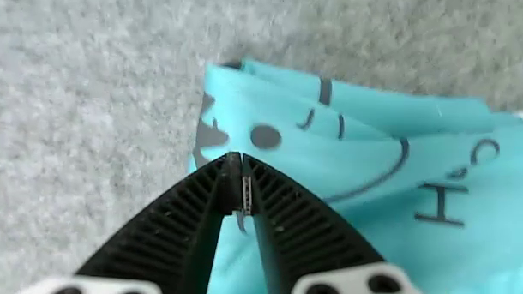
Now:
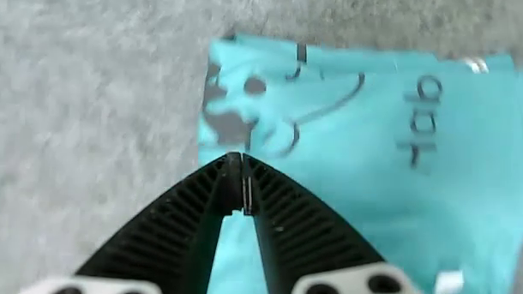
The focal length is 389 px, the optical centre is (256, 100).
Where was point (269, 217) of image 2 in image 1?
on the gripper
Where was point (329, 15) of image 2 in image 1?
[366, 46]
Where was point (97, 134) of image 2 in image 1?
[63, 165]
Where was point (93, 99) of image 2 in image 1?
[61, 123]
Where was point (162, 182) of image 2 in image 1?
hidden
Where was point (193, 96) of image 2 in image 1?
[188, 129]
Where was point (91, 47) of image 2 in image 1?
[63, 58]
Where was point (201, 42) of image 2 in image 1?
[204, 64]
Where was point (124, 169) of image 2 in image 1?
[94, 210]
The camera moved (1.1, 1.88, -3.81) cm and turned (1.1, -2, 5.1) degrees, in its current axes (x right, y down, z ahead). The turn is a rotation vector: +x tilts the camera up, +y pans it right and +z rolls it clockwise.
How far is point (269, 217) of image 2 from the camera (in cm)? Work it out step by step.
Same point in image 1: it moves with the camera, so can't triangulate
Estimated depth ~ 9.9 cm
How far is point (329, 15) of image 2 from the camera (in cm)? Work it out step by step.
Same point in image 1: (366, 46)
Lens distortion: small
Corrected for the turn = (366, 46) rotated by (-1.1, 2, -5.1) degrees = (376, 43)
Shift in x = 376 - 329 = 47 px
Pixels from centre = 376 - 256 = 120 px
Depth = (focal length * move right - pixels from centre * move ahead) / shift = (389 * 1.1 - 120 * (-3.81)) / 47 = (427.9 - (-457.2)) / 47 = 885.1 / 47 = 18.8 cm
